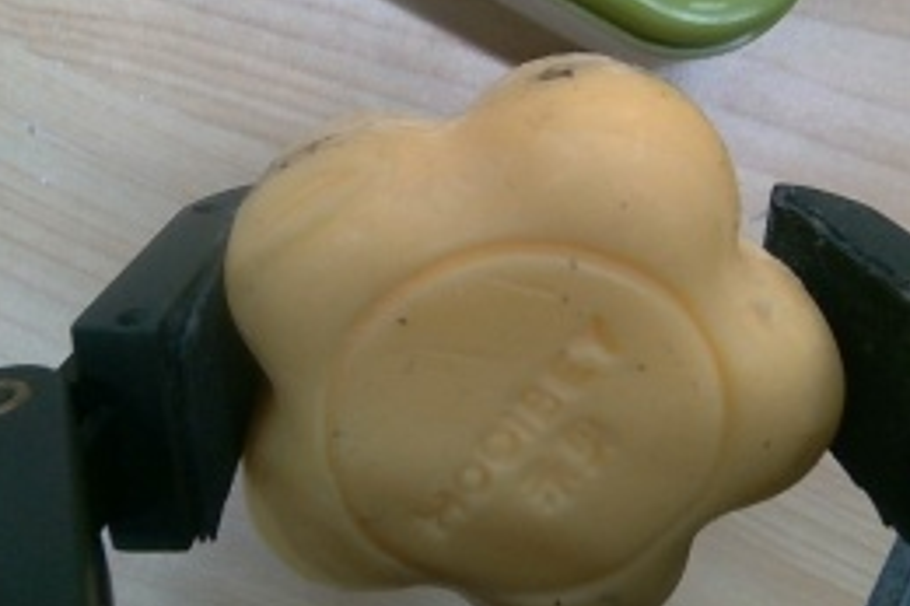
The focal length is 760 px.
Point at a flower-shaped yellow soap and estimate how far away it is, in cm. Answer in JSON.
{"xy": [547, 359], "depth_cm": 6.4}
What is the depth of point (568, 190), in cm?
6.0
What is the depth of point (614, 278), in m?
0.062
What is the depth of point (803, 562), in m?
0.162
